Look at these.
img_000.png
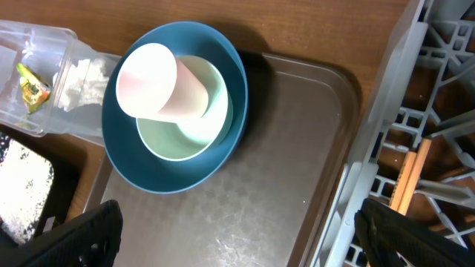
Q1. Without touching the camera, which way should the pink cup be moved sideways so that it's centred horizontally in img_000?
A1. Right.

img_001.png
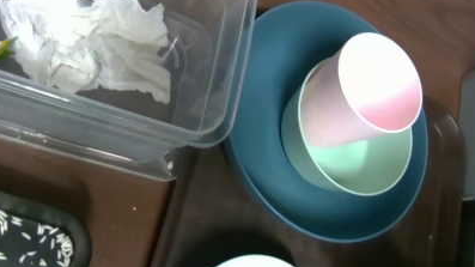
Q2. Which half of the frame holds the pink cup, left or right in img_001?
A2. Right.

